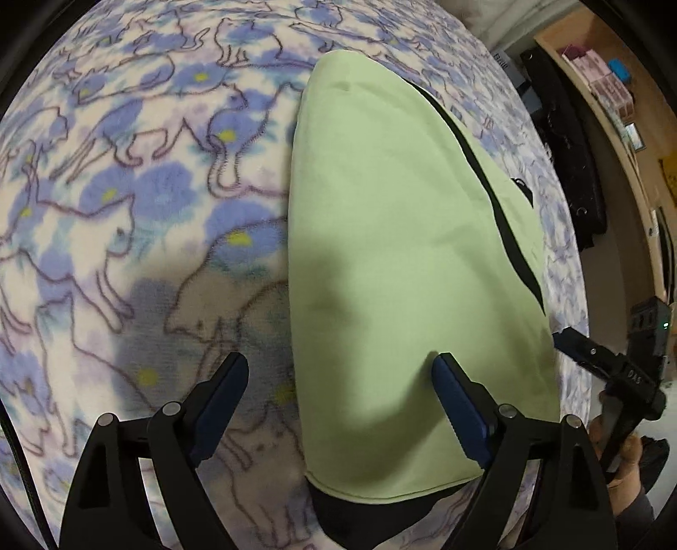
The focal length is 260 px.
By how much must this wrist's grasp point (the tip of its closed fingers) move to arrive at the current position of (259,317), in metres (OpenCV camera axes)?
(-0.042, -0.018, 0.008)

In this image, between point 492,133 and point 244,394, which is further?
point 492,133

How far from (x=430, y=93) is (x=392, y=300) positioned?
11.26 inches

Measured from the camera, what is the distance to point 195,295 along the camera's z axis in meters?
0.126

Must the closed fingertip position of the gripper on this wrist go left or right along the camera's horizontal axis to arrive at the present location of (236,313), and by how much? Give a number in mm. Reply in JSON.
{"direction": "left", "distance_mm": 54}

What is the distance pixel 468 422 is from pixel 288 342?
101 millimetres

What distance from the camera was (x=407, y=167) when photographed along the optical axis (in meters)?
0.132

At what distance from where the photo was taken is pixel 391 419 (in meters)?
0.109

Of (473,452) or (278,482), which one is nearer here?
(473,452)

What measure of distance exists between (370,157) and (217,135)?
10.5 cm

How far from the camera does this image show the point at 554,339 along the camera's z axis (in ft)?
0.737

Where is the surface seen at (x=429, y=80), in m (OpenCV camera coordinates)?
(0.122, -0.273, 0.248)

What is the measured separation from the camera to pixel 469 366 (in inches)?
5.33

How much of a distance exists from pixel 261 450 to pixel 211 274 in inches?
4.08

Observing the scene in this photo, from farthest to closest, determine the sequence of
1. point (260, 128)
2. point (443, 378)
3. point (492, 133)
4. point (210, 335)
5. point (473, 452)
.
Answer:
point (492, 133), point (260, 128), point (210, 335), point (443, 378), point (473, 452)

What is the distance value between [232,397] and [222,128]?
0.165 metres

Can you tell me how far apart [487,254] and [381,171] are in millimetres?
95

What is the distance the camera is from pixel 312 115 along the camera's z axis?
0.396 ft

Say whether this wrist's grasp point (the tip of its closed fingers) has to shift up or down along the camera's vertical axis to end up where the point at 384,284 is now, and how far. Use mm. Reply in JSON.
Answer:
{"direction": "up", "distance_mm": 36}

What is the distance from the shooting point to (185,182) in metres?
0.129

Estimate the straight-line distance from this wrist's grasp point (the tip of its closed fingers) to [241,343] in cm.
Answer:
5.2

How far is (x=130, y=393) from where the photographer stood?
3.90 inches

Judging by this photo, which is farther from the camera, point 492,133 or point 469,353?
point 492,133

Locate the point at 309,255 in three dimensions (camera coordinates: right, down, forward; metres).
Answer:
(-0.012, -0.014, 0.115)

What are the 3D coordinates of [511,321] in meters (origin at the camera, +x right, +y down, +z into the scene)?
(0.132, 0.026, 0.165)

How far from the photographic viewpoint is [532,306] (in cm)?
19.5

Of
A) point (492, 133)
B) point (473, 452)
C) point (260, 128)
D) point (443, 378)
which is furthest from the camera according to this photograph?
point (492, 133)
